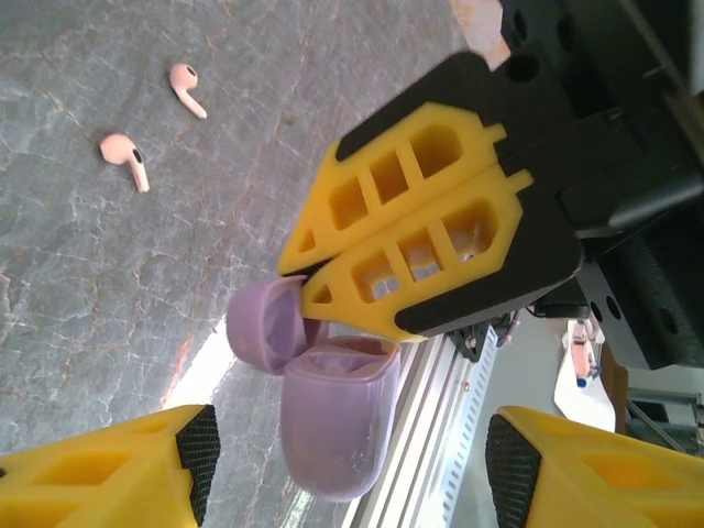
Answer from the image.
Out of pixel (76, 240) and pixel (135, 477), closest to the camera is pixel (135, 477).
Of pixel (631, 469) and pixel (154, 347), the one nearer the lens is pixel (631, 469).
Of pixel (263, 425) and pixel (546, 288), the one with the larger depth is pixel (263, 425).
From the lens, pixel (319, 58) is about 36.0 centimetres away.
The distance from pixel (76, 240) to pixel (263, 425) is 16.3 centimetres.
